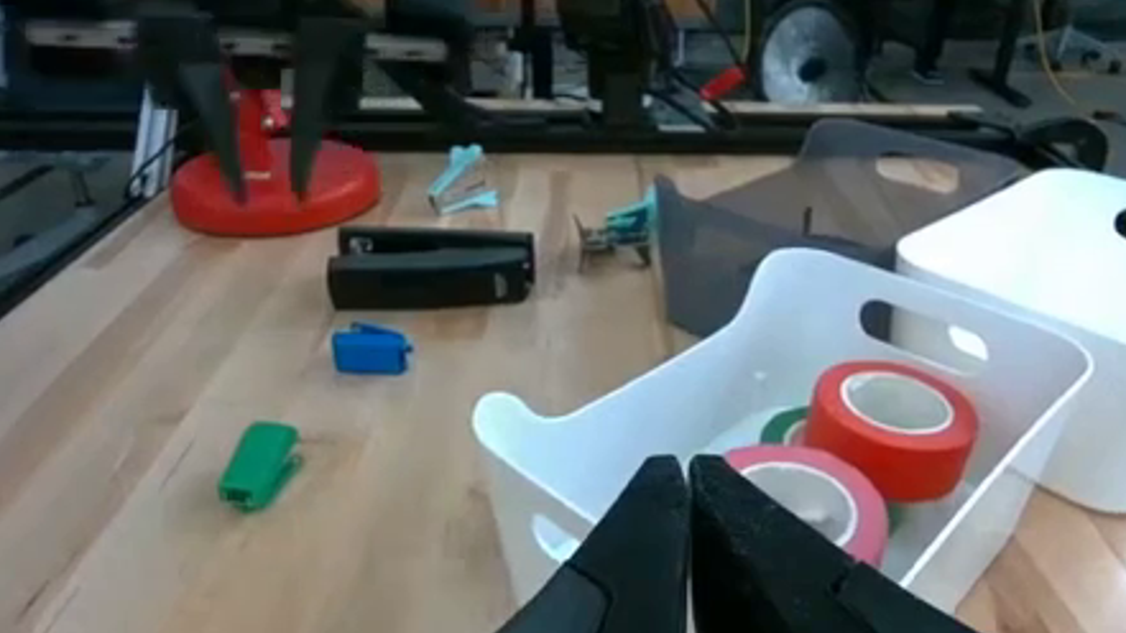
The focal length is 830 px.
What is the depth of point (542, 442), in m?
0.26
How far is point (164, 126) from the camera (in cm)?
65.2
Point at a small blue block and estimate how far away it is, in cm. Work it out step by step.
Location: (368, 348)
Opposite edges: (333, 348), (412, 348)
Apparent size = 412 - 333 = 79 px
Actual size: about 4.0 cm
Distance = focal length * actual size / apparent size = 830 * 4.0 / 79 = 42.0 cm
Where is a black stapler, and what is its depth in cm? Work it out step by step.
Location: (430, 269)
Opposite edges: (328, 268), (534, 268)
Apparent size = 534 - 328 = 206 px
Actual size: about 11.7 cm
Distance = focal length * actual size / apparent size = 830 * 11.7 / 206 = 47.1 cm
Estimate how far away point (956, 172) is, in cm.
52.1
